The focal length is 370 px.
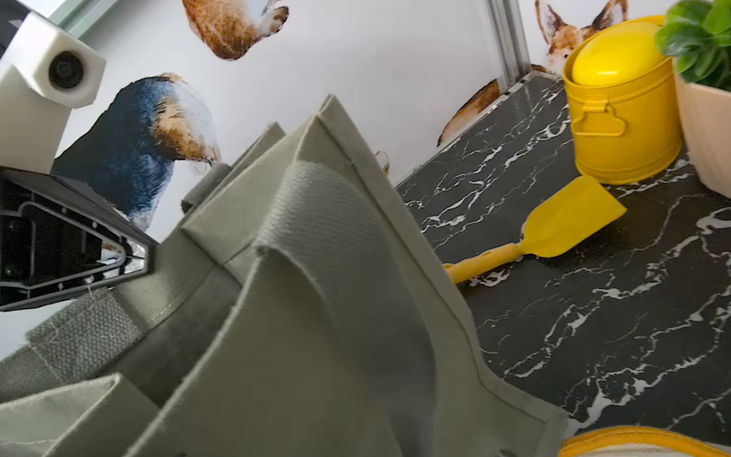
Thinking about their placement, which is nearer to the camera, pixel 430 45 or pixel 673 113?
pixel 673 113

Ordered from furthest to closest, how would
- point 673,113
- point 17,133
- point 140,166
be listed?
point 140,166
point 673,113
point 17,133

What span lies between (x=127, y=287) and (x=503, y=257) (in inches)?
13.97

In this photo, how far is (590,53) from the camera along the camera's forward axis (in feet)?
1.21

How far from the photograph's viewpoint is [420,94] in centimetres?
63.3

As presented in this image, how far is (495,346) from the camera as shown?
35.8cm

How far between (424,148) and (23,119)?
1.907ft

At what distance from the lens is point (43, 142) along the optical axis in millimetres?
191

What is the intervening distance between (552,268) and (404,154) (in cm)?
35.6

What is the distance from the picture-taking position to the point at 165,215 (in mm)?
568

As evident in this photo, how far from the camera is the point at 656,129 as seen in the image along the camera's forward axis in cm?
35.7

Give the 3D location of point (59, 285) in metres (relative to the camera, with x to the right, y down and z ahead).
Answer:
(-0.151, 0.026, 0.171)

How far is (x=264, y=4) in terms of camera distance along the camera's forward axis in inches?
19.37

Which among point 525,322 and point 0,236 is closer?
point 0,236

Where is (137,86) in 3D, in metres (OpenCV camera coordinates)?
(-0.299, -0.171, 0.478)

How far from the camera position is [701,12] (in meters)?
0.28

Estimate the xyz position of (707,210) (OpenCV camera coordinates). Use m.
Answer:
(0.301, -0.013, 0.345)

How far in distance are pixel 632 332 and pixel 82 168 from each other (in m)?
0.66

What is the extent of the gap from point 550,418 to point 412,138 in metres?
0.49

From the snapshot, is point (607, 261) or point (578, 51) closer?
point (607, 261)

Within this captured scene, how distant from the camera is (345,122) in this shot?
15.7 cm

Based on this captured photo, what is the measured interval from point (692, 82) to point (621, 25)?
4.15 inches

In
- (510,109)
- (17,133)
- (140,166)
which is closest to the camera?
(17,133)
